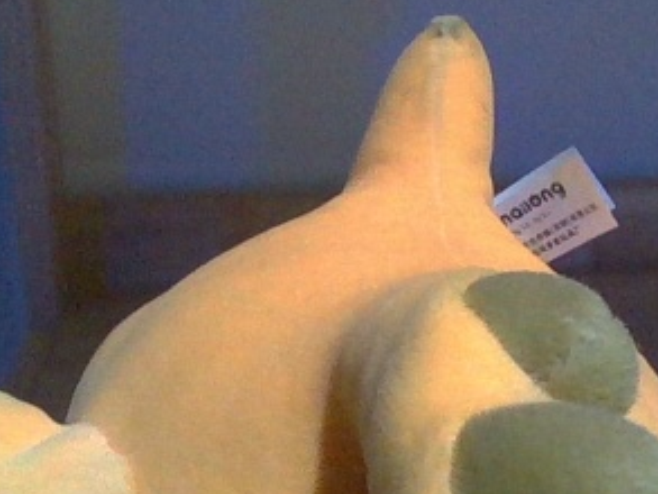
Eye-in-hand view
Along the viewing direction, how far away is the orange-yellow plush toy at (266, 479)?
0.114m
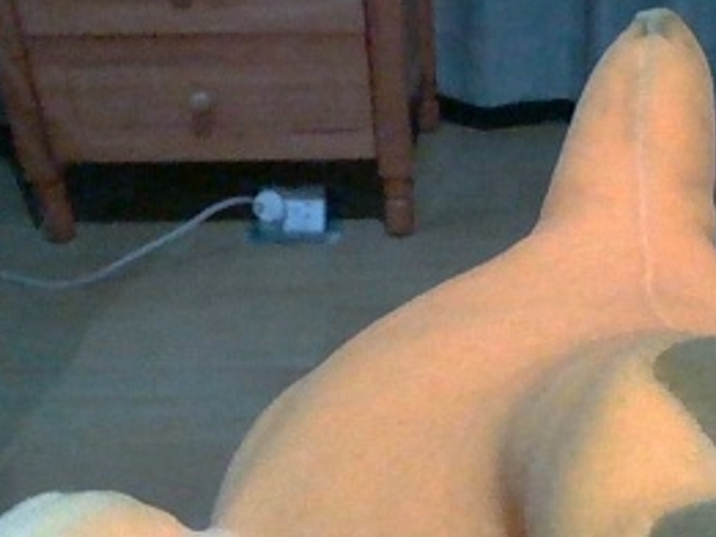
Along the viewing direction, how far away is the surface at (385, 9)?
1.222m
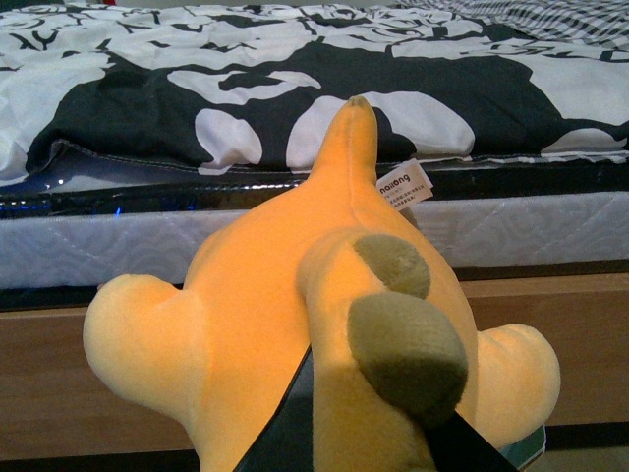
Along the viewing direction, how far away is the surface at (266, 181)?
0.243m
